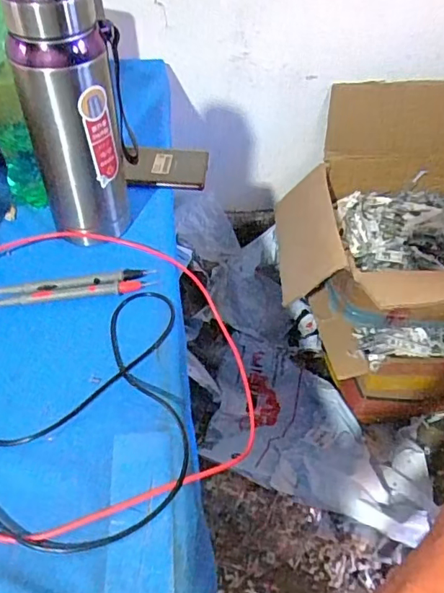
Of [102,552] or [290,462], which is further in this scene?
[290,462]

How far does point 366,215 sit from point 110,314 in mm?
676

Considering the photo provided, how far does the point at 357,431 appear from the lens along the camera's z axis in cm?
100.6

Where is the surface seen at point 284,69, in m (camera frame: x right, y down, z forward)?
(0.109, -0.396, 0.877)

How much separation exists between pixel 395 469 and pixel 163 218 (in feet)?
2.099

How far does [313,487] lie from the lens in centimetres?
89.6

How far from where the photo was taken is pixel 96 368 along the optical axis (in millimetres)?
430

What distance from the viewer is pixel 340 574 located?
0.907 meters

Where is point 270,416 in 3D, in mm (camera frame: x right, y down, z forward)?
(100, 246, 1081)

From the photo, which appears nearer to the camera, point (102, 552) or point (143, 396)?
point (102, 552)

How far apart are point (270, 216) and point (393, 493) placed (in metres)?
0.586

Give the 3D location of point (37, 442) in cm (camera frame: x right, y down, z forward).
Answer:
(-13.6, 10.7, 38.9)

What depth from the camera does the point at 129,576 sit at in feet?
1.085

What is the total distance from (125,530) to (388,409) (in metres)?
0.789

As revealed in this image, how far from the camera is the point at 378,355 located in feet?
3.118

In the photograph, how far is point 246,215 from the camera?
43.07 inches

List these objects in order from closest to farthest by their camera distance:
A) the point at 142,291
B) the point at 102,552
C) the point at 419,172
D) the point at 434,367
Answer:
1. the point at 102,552
2. the point at 142,291
3. the point at 434,367
4. the point at 419,172

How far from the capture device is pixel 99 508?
1.159 feet

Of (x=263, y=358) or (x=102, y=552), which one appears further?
(x=263, y=358)

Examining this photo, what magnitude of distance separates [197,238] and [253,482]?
45.0 cm

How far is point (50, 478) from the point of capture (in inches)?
14.60

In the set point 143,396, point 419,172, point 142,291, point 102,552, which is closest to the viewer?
point 102,552

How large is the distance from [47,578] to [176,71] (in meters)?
0.767
